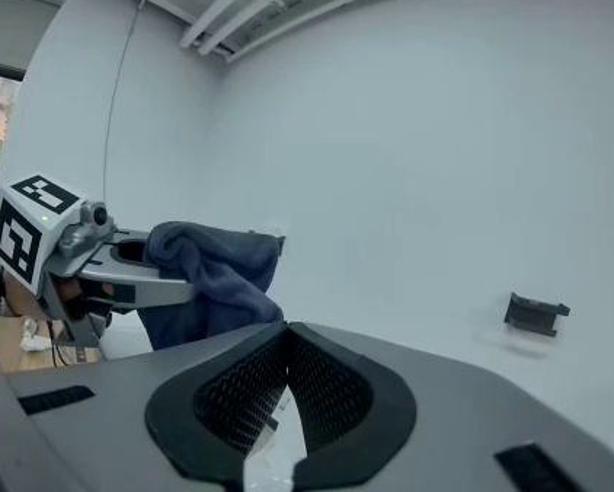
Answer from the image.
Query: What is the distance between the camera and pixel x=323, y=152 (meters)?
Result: 0.968 m
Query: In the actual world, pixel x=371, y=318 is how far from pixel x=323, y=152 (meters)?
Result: 0.747 m
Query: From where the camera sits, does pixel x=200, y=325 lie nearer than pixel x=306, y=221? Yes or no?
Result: yes
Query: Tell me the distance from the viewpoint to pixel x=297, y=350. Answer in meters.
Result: 0.103 m
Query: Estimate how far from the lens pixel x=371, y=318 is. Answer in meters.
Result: 0.829 m
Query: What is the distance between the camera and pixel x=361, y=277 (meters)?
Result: 0.859 m
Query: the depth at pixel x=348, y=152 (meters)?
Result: 0.895 m
